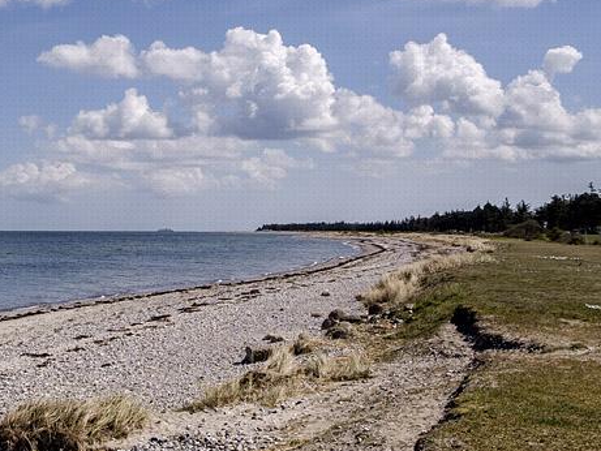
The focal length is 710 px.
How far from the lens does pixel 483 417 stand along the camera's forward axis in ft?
37.2

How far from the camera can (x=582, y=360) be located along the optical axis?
15997mm

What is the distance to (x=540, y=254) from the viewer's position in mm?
57827

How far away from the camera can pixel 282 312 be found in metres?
34.2

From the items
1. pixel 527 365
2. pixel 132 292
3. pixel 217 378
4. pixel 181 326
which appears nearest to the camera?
pixel 527 365

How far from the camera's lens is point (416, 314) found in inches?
1044

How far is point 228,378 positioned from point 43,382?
5235 mm

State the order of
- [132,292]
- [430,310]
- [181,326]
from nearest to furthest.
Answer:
[430,310], [181,326], [132,292]

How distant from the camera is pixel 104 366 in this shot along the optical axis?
2166cm

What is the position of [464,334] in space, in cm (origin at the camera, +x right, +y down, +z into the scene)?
(450, 310, 2081)

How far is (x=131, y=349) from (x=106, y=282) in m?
37.5

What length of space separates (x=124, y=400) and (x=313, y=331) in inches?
564

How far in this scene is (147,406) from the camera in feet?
53.1

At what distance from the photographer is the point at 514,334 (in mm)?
19330

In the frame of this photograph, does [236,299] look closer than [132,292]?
Yes

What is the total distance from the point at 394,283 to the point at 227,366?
17.4 m

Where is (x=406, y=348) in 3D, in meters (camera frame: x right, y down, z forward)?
(2.87, 3.47, 20.42)

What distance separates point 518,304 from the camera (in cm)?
2428

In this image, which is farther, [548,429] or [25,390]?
[25,390]

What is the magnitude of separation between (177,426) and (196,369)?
7147 millimetres

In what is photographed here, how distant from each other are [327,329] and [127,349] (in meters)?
7.34

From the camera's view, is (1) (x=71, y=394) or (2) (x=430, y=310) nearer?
(1) (x=71, y=394)

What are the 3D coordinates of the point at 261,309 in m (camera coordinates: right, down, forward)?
(-2.00, 4.28, 35.96)
